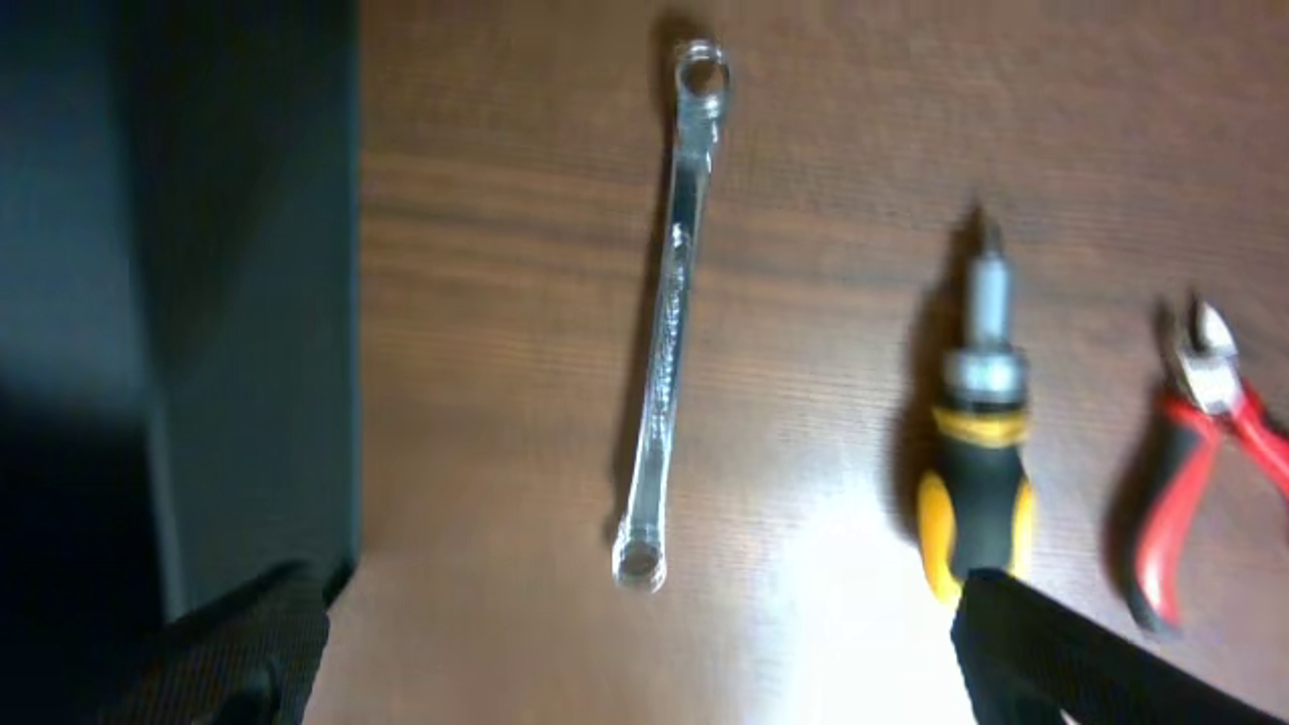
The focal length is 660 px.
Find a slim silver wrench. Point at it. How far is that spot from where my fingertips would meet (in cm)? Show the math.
Where the fingertips would meet: pixel (637, 600), depth ≈ 9.5 cm
Slim silver wrench: pixel (669, 303), depth ≈ 19.7 cm
Forward = object depth - fingertip depth = 19.7 - 9.5 = 10.2 cm
Right of the fingertips ≈ 1.0 cm
Down from the fingertips ≈ -5.2 cm
Straight-line distance = sqrt(forward^2 + right^2 + down^2) = sqrt(10.2^2 + 1.0^2 + (-5.2)^2) = 11.5 cm
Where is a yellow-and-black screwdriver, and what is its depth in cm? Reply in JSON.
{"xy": [977, 474], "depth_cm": 18.5}
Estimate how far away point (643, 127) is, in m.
0.18
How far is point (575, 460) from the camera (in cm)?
21.5
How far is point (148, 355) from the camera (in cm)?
12.2
